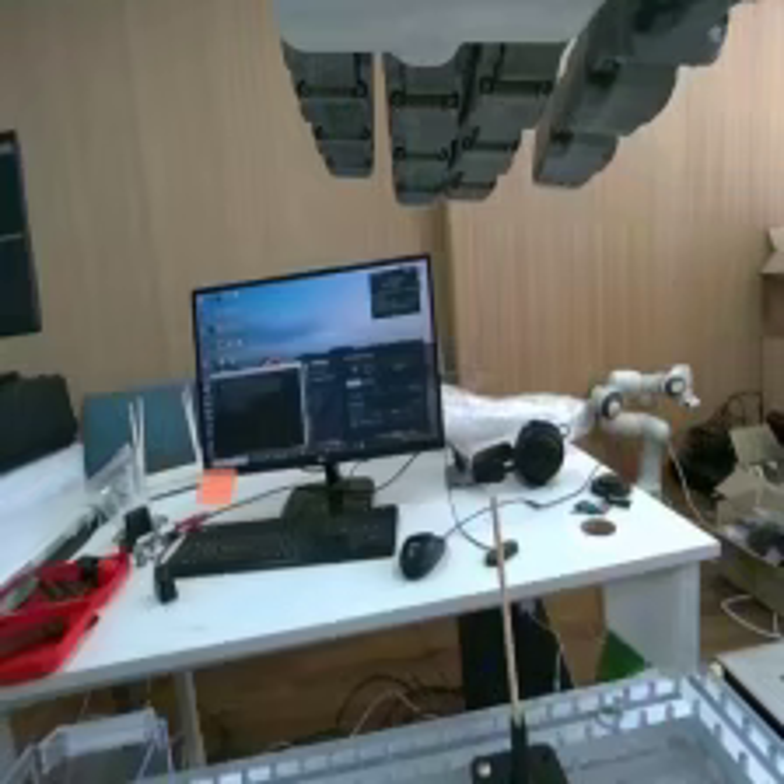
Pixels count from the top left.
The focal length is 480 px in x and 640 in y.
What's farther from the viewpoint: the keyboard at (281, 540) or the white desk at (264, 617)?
the keyboard
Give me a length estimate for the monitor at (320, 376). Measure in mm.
526 mm
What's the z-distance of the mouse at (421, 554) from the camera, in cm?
76.9 cm
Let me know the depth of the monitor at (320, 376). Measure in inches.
40.6 in
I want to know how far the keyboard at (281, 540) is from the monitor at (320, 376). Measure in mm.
276 mm
